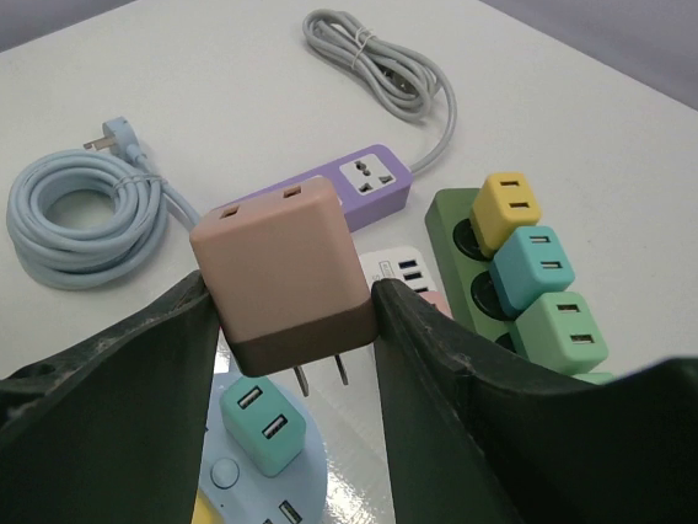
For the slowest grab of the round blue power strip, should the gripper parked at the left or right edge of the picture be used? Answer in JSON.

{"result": "right"}

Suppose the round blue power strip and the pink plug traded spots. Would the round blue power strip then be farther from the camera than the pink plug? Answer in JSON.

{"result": "no"}

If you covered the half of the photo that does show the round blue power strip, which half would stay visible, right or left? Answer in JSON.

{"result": "right"}

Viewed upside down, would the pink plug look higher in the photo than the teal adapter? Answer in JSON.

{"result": "no"}

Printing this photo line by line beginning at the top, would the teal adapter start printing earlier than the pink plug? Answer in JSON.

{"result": "no"}

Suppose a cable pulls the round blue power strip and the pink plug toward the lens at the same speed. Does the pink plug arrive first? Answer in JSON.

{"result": "yes"}

